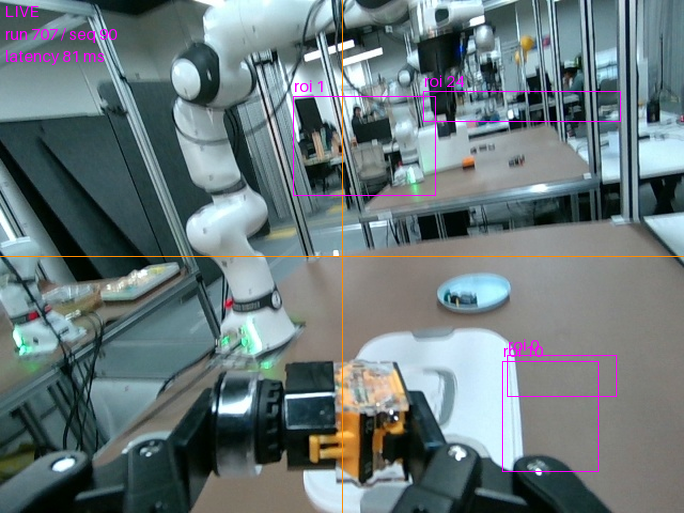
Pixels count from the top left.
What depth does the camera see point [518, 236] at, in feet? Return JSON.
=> {"result_ft": 4.6}
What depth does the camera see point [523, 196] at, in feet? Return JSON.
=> {"result_ft": 6.6}
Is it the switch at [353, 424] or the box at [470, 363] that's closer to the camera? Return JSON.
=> {"result": "switch"}
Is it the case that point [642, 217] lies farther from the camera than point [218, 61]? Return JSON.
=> {"result": true}
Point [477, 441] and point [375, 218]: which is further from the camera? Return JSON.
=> {"result": "point [375, 218]"}
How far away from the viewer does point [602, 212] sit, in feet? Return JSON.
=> {"result_ft": 6.4}
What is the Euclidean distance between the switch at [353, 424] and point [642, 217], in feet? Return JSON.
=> {"result_ft": 5.0}
